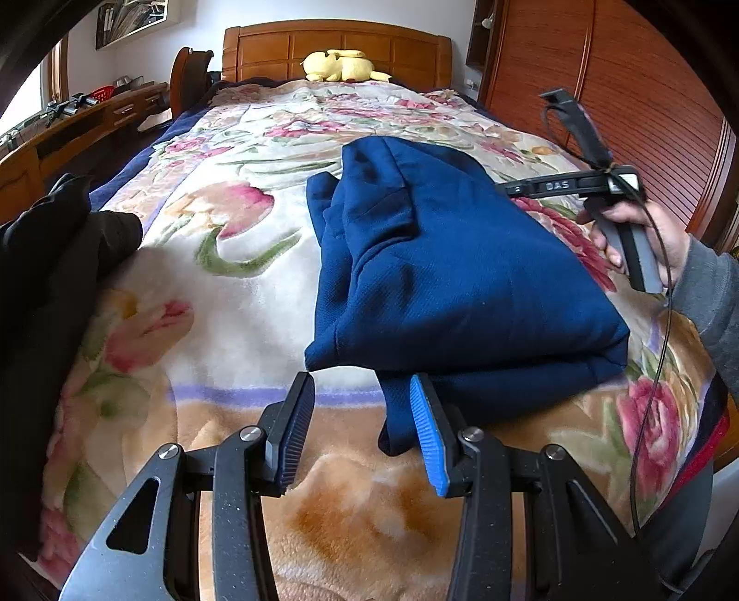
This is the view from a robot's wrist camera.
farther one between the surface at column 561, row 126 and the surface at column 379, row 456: the surface at column 561, row 126
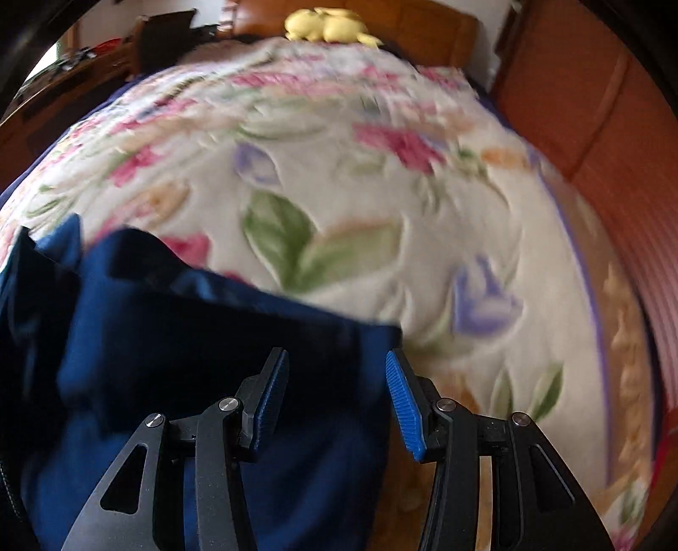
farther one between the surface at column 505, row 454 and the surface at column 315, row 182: the surface at column 315, row 182
